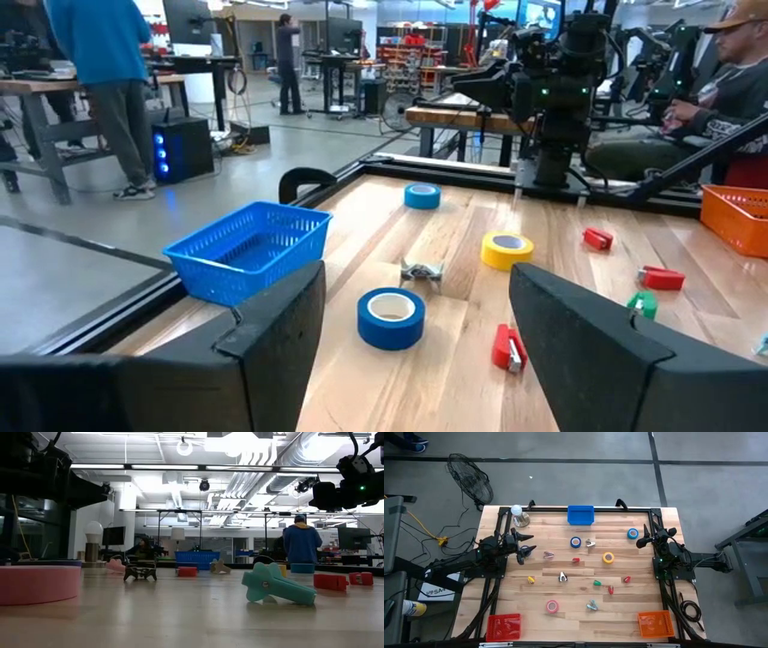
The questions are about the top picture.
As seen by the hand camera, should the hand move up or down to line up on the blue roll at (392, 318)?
down
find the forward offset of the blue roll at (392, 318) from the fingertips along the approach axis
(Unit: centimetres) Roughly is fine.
approx. 21 centimeters
